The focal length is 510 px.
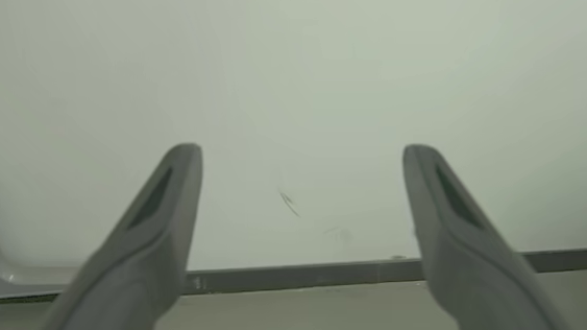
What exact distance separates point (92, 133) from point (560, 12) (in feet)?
2.366

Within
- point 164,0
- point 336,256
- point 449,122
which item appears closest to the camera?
point 164,0

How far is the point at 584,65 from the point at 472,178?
0.248 m

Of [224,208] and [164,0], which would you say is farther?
[224,208]

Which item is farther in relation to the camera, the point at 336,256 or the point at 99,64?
the point at 336,256

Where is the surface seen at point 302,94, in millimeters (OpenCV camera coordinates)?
(15, -106, 756)

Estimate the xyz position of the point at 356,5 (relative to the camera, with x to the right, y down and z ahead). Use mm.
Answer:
(89, -225, 697)

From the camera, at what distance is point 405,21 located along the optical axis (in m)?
0.709

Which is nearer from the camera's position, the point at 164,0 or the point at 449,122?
the point at 164,0

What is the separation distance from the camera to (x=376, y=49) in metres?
0.727

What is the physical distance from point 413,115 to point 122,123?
44.5 cm

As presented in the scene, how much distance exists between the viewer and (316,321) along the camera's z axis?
0.850 meters

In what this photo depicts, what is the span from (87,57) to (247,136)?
0.844 feet

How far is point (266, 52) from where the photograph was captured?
0.724 meters

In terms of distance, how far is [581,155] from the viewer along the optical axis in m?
0.823

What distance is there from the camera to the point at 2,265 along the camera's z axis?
2.636 ft

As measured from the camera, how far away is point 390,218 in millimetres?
867

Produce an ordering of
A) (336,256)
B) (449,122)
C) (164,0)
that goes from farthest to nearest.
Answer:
(336,256), (449,122), (164,0)

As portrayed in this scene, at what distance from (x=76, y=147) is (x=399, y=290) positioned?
591mm

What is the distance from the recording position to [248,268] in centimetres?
89.8

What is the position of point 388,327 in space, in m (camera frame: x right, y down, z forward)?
(0.156, 0.266, 0.836)

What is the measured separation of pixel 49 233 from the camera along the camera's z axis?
2.722ft

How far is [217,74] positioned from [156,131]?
0.425 ft
